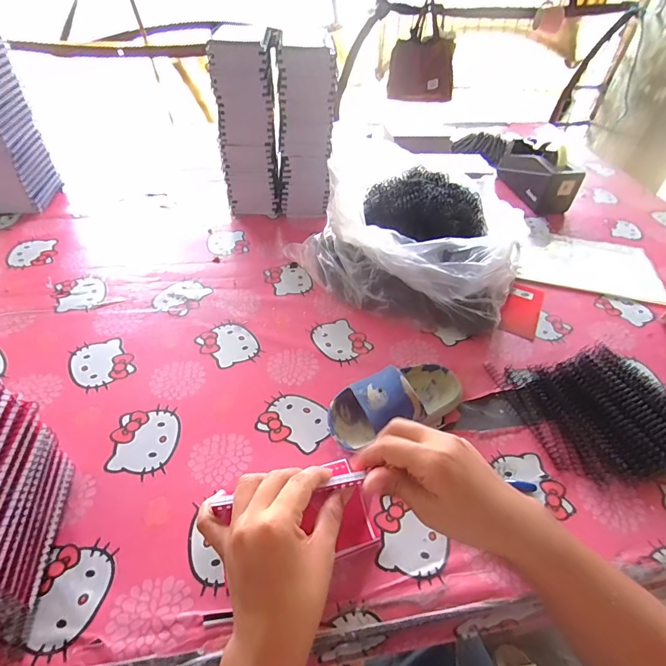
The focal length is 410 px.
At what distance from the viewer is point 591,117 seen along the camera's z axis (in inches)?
84.30

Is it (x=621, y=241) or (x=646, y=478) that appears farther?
(x=621, y=241)

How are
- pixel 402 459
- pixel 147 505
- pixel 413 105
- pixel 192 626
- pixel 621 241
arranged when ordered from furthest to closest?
pixel 413 105
pixel 621 241
pixel 147 505
pixel 192 626
pixel 402 459

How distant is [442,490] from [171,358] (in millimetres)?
400

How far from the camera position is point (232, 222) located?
0.790 metres

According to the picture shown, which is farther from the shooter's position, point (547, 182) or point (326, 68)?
point (547, 182)

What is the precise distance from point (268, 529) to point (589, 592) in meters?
0.227

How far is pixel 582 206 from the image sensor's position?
0.943 meters

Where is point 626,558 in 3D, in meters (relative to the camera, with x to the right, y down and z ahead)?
(0.288, 0.222, 0.397)

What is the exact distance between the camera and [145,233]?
2.479 feet

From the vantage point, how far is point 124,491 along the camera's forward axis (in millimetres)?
415

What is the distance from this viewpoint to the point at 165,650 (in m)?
0.325

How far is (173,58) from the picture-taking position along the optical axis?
61.48 inches

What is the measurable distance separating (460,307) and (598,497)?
0.277m

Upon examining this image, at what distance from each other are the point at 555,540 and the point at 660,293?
2.093 feet

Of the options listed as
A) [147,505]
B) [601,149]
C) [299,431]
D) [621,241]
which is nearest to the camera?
[147,505]

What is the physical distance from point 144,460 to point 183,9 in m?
1.914

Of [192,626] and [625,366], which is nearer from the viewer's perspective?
[192,626]

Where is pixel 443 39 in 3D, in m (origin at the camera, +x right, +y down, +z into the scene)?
(0.446, -1.189, 1.653)

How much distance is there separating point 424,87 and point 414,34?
0.194 m

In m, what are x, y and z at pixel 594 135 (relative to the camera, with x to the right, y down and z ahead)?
(1.369, -1.032, 2.136)

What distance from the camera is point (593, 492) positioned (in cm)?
43.8

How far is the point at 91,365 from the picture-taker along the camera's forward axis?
526mm
